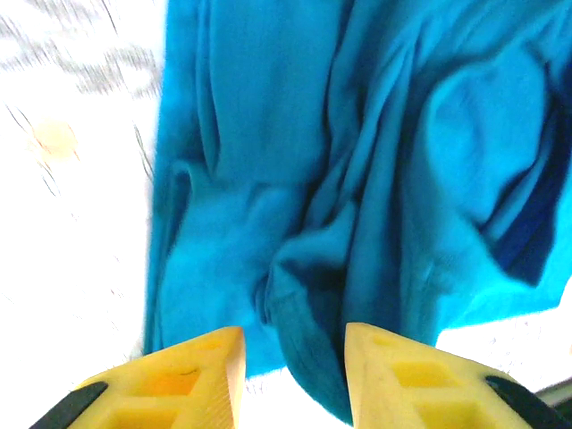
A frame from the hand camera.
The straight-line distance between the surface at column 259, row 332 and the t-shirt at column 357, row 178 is 8 centimeters.
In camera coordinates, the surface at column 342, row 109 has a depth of 13 centimeters.
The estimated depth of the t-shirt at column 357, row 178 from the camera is 13 centimeters.
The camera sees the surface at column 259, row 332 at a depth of 16 centimeters.
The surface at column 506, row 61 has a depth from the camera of 14 centimeters.
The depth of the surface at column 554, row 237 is 16 centimeters.
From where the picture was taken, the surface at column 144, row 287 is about 14 centimeters away.
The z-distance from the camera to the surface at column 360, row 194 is 13 centimeters.
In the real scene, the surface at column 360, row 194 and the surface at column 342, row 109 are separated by 3 centimeters, point to point.
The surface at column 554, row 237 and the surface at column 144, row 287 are 18 centimeters apart.
